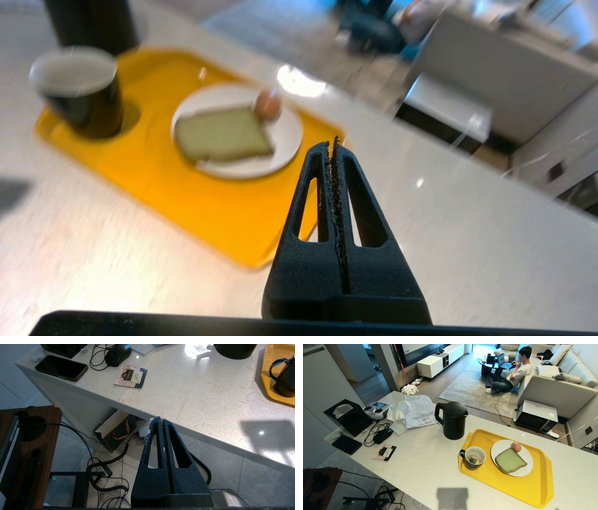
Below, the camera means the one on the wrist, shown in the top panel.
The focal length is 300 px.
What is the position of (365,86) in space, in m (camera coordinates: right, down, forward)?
(0.470, -0.606, 2.164)

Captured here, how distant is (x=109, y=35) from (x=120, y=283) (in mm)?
427

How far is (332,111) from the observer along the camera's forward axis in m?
0.596

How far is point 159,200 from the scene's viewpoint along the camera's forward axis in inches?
15.67

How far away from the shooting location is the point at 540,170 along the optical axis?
5.309 ft

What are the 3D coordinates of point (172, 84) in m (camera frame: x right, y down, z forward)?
(-0.231, -0.154, 0.538)

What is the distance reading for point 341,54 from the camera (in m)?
2.349

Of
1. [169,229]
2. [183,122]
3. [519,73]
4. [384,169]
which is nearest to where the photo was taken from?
[169,229]

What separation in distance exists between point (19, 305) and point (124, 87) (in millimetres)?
348

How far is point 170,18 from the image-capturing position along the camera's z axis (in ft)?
2.197

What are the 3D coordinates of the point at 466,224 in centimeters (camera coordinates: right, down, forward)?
(27.0, 8.8, 48.7)

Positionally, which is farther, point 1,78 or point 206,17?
point 206,17

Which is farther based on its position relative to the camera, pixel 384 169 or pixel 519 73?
pixel 519 73

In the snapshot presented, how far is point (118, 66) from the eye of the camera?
1.634ft

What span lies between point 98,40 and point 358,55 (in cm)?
217.7

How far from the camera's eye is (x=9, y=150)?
0.396 m

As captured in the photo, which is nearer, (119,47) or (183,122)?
(183,122)

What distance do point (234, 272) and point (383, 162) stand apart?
0.315 metres

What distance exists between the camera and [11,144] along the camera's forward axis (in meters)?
0.403

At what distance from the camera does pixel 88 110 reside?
1.254 ft

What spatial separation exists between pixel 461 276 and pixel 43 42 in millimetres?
801

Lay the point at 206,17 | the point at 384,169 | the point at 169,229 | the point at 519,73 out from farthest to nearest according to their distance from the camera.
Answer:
the point at 206,17 → the point at 519,73 → the point at 384,169 → the point at 169,229

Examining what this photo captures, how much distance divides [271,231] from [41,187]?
0.297m
